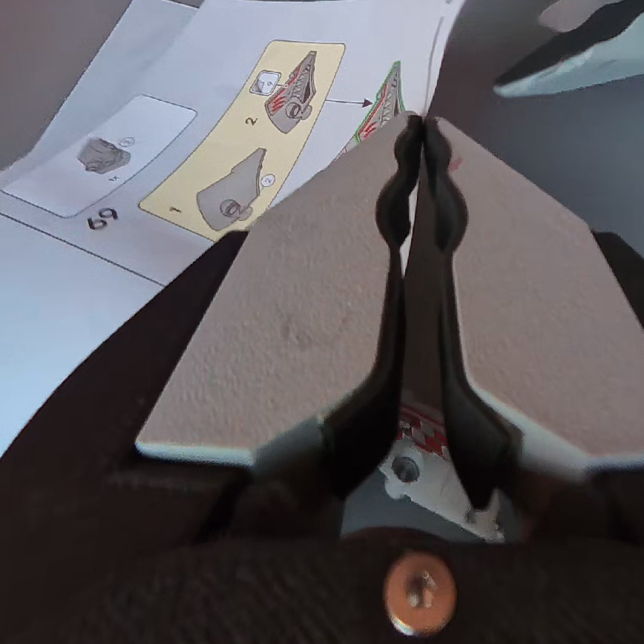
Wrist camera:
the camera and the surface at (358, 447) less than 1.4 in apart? No
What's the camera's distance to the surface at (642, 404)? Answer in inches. Roughly 2.7 in.
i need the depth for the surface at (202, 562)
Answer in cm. Depth: 6.1 cm.
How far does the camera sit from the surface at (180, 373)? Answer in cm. Maybe 8.0 cm.
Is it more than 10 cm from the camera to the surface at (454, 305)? No
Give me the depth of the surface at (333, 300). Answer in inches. Roughly 3.4 in.
